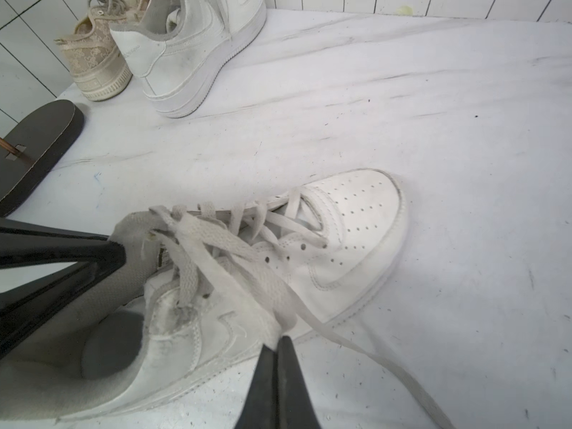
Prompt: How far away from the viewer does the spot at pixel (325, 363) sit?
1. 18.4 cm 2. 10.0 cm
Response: 1

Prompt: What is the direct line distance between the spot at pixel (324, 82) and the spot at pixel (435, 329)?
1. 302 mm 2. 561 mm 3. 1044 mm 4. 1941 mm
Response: 1

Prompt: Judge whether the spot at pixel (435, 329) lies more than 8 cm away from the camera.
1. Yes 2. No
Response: 1

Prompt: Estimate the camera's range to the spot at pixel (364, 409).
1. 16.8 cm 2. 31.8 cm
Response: 1

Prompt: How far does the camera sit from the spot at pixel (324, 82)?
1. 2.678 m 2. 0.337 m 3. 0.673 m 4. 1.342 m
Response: 2

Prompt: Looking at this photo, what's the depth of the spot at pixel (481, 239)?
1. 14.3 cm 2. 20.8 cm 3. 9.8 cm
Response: 2

